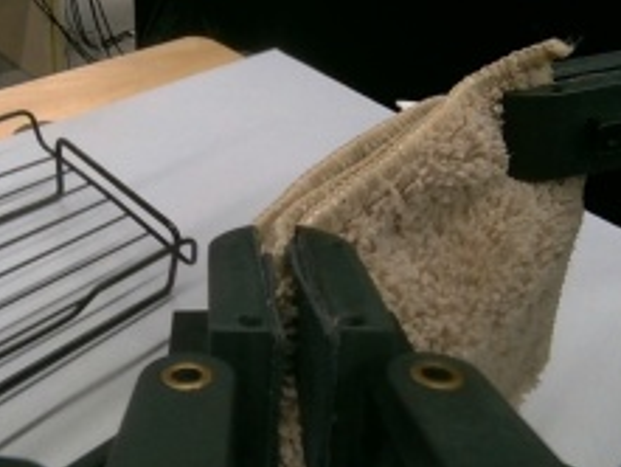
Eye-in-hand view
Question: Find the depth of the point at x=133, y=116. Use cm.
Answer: 46.5 cm

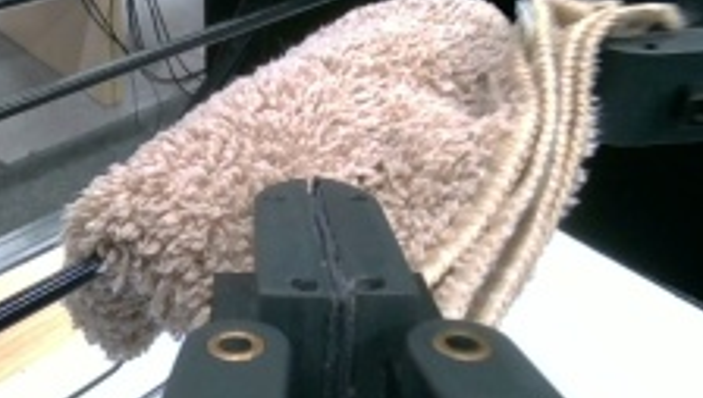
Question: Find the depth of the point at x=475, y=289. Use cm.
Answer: 11.1 cm

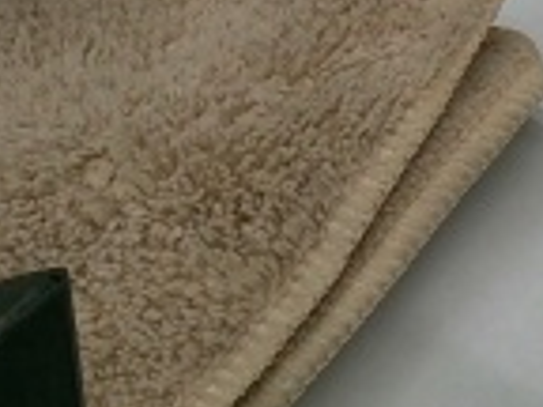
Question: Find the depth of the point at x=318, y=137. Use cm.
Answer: 14.1 cm

